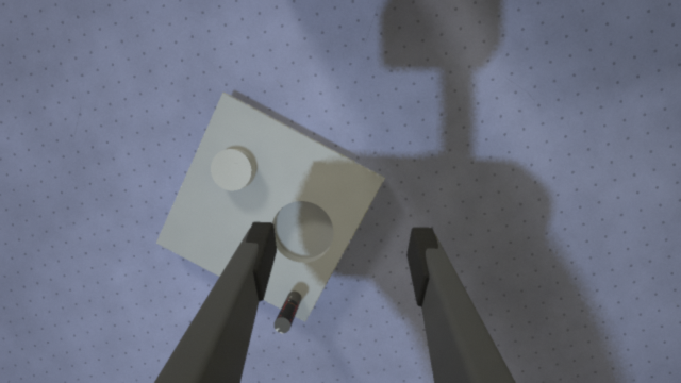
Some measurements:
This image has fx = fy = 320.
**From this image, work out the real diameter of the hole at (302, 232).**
about 3.5 centimeters

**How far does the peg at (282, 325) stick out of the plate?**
about 2.8 centimeters

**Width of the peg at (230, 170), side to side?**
about 2.2 centimeters

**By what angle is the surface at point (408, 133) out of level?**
about 0°

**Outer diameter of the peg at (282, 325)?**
about 0.8 centimeters

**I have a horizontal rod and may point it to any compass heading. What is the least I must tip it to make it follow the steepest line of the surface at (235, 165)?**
about 0°

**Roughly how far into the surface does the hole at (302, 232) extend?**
about 0.7 centimeters

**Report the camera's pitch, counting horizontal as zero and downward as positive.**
about 81°

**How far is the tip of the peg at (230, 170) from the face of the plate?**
about 0.7 centimeters

